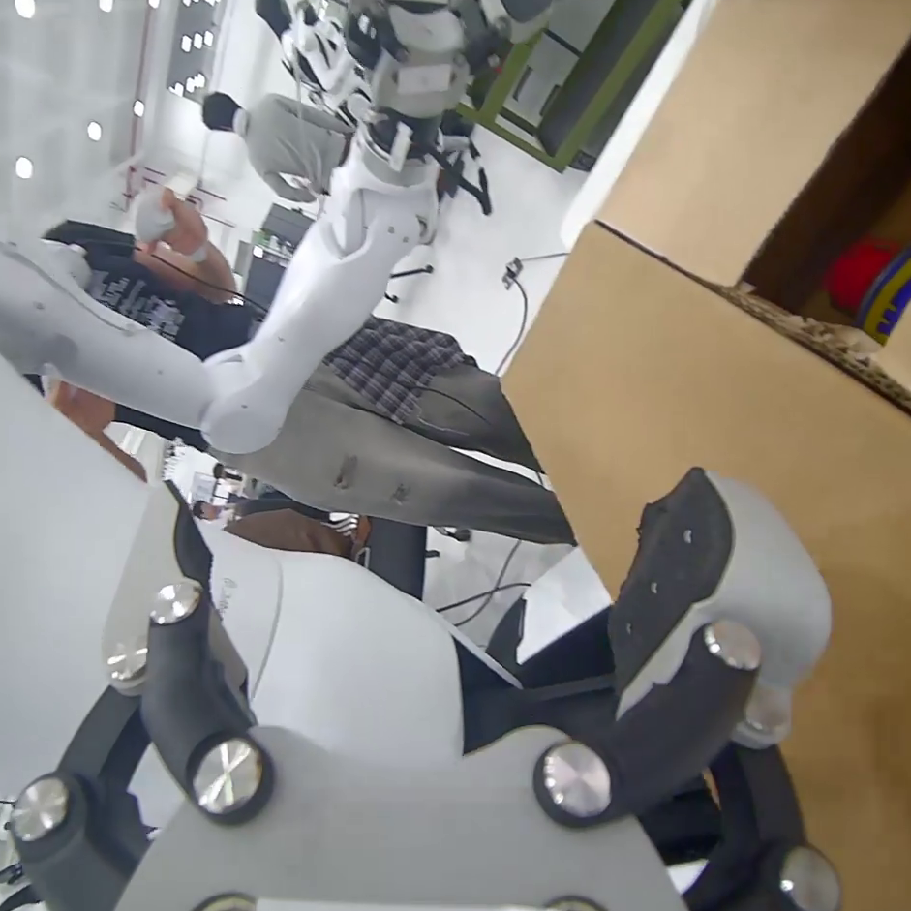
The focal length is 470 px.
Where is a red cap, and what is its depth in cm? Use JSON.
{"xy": [863, 264], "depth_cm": 21.9}
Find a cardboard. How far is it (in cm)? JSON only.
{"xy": [888, 546], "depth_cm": 11.1}
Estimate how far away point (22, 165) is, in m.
3.953
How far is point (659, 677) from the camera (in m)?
0.071
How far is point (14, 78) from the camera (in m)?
3.495
